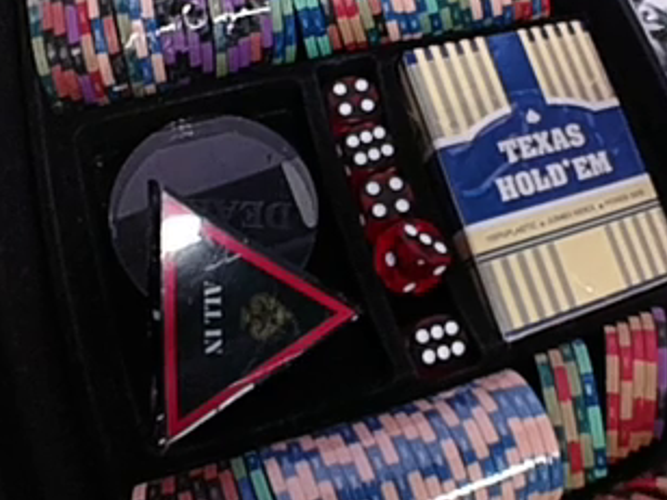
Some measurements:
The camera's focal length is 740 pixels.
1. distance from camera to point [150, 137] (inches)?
8.3 in
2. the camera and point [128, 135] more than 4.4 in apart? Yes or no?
yes
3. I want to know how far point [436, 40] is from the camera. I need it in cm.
22.5 cm
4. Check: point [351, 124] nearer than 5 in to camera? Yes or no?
no
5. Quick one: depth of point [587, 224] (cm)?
20.8 cm
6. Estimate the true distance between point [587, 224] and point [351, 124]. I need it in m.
0.076 m
